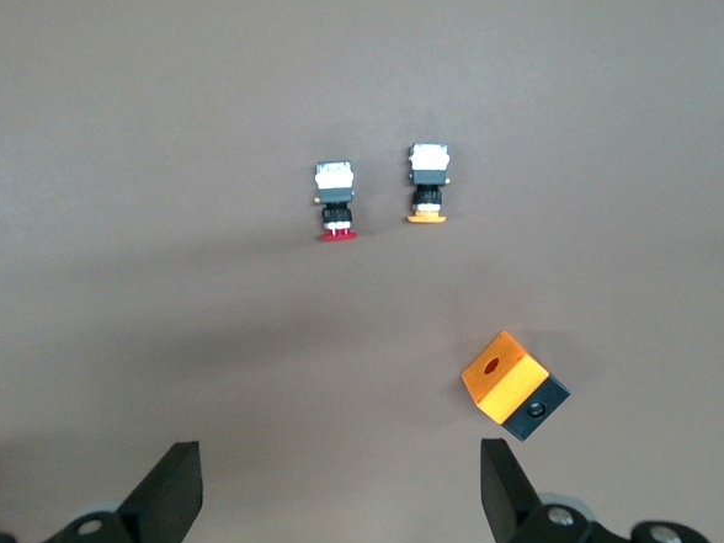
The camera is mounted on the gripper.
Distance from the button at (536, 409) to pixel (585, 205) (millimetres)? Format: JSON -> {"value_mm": 219}
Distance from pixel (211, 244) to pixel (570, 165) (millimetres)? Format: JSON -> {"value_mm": 383}
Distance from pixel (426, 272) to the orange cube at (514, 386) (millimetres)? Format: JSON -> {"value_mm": 145}
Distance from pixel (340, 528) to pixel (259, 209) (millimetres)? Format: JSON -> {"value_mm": 394}
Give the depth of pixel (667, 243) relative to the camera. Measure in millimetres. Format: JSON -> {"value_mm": 507}
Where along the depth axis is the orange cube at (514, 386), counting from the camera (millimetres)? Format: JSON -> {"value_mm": 460}
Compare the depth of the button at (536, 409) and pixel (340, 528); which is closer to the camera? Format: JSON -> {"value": "button at (536, 409)"}
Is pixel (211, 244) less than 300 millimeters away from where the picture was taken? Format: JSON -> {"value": false}
